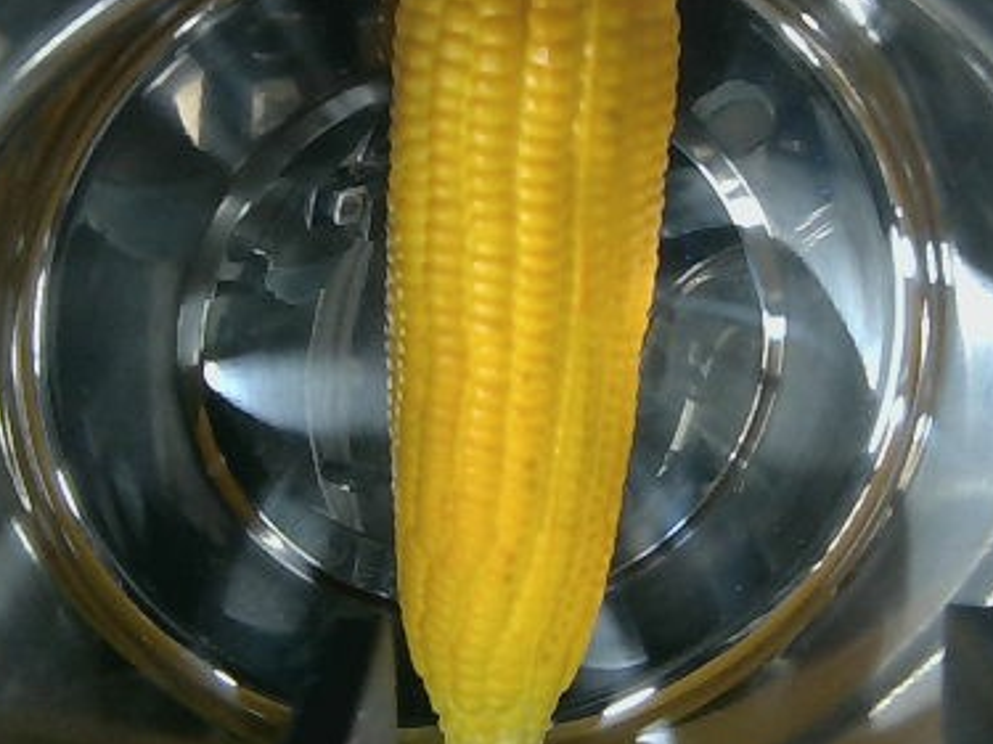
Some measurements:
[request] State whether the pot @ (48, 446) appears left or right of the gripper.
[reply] Left
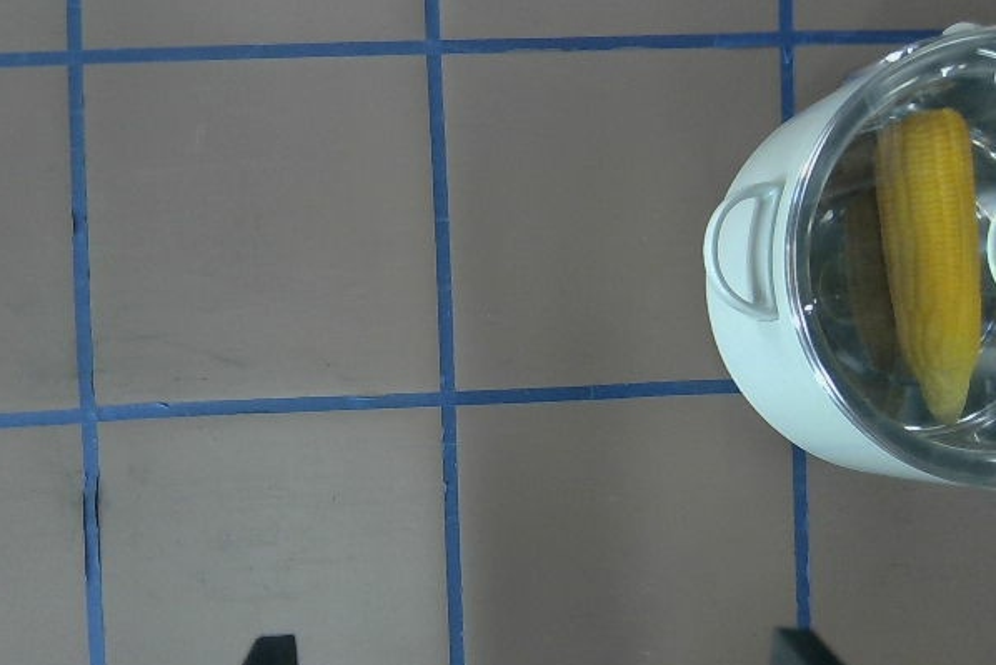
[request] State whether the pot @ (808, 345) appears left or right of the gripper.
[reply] Right
